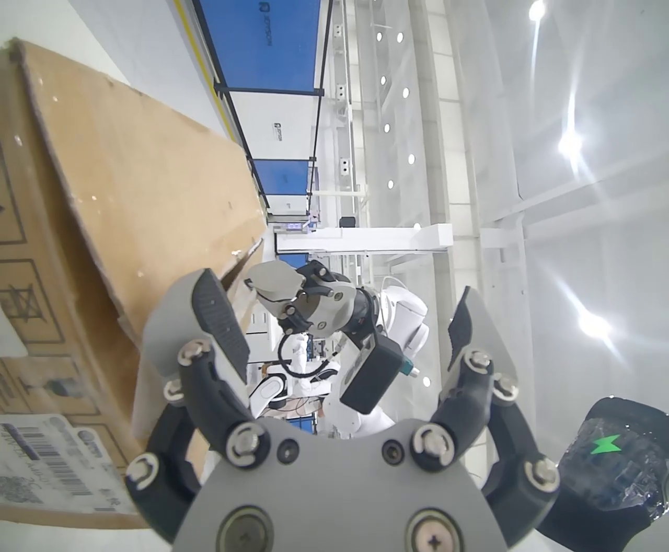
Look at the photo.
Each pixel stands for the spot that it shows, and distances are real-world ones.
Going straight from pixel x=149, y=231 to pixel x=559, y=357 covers 5.58 metres.
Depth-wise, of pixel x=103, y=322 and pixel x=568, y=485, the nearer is pixel x=103, y=322.
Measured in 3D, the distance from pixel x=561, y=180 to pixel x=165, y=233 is 5.37 metres.
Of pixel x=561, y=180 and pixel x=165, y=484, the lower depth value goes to pixel x=165, y=484.
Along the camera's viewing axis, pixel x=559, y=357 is 4.01 metres out.
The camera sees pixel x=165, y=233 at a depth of 0.13 metres.
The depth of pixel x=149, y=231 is 0.11 metres.
